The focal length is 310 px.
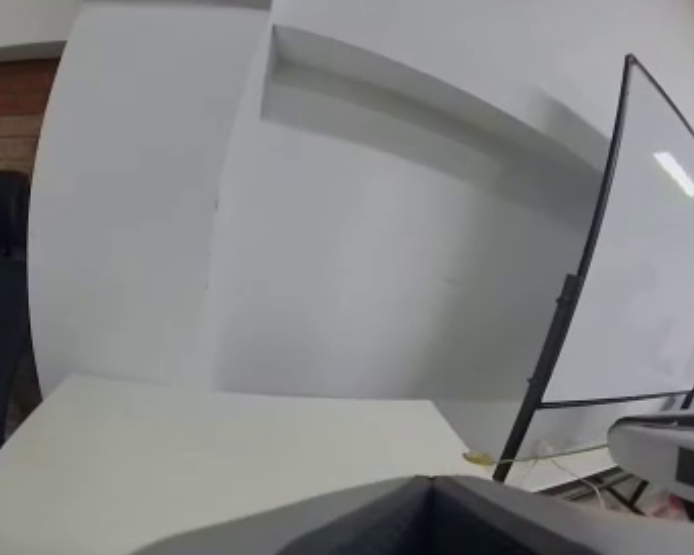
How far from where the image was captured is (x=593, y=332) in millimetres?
580

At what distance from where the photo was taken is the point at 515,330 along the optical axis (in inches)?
35.78

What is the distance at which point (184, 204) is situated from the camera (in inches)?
20.93

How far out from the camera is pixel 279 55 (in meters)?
0.648

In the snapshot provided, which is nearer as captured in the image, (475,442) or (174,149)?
(174,149)

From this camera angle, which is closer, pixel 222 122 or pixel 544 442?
pixel 222 122

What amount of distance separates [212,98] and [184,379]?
0.516m

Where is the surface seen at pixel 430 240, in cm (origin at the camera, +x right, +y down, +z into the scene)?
(22.0, -10.2, 80.6)

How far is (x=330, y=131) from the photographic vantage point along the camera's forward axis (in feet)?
2.362

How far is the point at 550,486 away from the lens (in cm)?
107.6

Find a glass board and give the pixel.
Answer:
(644, 263)

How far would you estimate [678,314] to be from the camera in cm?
66.1

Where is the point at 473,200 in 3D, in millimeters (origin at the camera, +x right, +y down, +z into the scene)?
(342, -224, 806)

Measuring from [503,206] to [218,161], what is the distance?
735 millimetres

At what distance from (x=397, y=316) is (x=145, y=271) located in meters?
0.596

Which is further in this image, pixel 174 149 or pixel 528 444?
pixel 528 444

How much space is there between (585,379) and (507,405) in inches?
16.62

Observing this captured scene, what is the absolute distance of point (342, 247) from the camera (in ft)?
2.526
